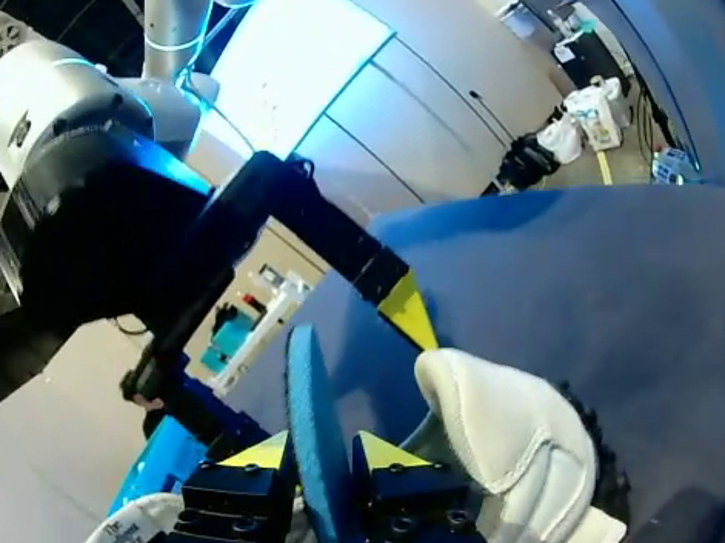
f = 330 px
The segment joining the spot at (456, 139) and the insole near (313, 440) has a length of 230 centimetres.
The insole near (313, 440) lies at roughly 7 centimetres from the camera.
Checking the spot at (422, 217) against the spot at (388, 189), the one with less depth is the spot at (422, 217).
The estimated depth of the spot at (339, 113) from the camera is 192 centimetres.
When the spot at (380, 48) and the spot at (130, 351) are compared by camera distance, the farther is the spot at (130, 351).
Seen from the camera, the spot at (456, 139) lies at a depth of 205 centimetres.
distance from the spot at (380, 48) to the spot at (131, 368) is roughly 287 centimetres
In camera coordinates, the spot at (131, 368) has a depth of 214 centimetres.
